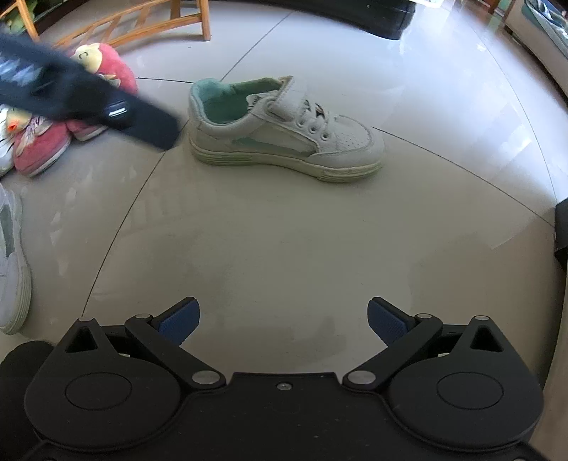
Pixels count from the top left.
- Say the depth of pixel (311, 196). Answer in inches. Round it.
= 9
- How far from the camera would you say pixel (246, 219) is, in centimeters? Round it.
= 22
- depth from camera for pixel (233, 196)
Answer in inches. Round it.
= 9
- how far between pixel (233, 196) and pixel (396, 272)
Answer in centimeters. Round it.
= 16
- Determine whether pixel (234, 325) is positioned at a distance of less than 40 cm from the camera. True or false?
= True
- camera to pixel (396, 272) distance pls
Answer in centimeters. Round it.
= 22
